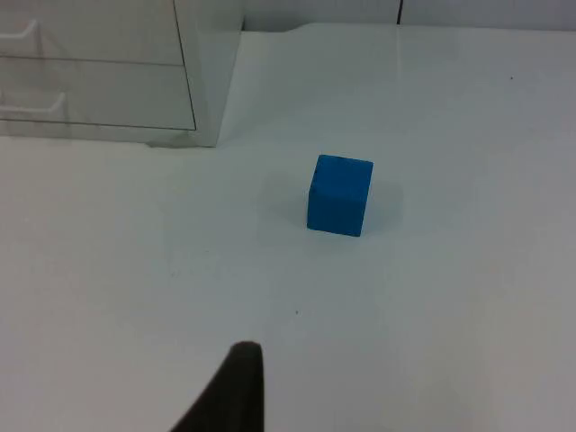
[request] Would a 70 millimetres slot accommodate the blue block widthwise?
[reply] Yes
[request] distance from camera to the blue block? Don't use digits.
[reply] Four hundred sixty-two millimetres
